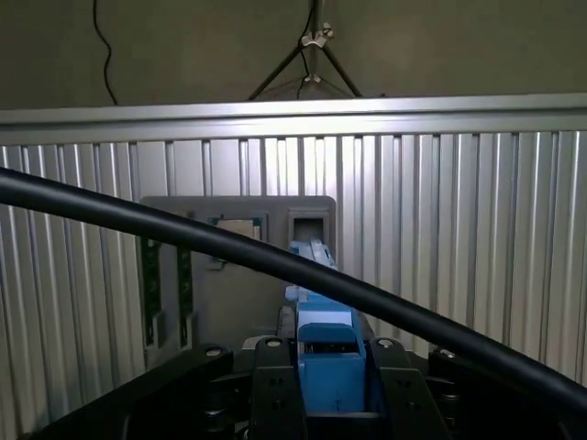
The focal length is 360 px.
**Question:** closer one? point column 534, row 295 / point column 16, row 63
[A] point column 16, row 63 [B] point column 534, row 295
**Answer:** B

**Question:** closer one? point column 497, row 74 / point column 563, row 258
[A] point column 563, row 258 [B] point column 497, row 74
**Answer:** A

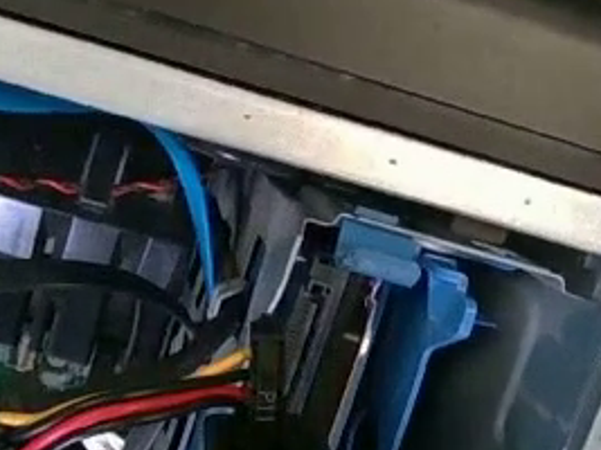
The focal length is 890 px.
**Question:** closer one? point column 253, row 102 / point column 577, row 376
[A] point column 577, row 376 [B] point column 253, row 102
**Answer:** B

**Question:** closer one? point column 579, row 352 / point column 226, row 176
[A] point column 579, row 352 [B] point column 226, row 176
**Answer:** A

